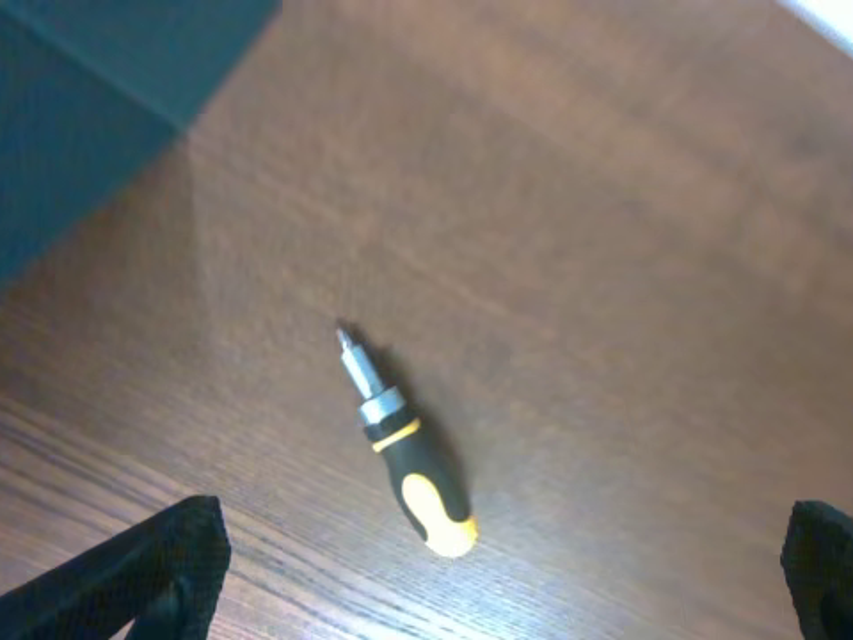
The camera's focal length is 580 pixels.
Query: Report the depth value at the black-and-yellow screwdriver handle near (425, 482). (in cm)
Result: Somewhere near 26.5 centimetres.
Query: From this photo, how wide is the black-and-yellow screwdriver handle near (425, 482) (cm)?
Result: It's about 2.8 centimetres across.
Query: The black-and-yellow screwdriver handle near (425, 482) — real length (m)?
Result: Maybe 0.074 metres.
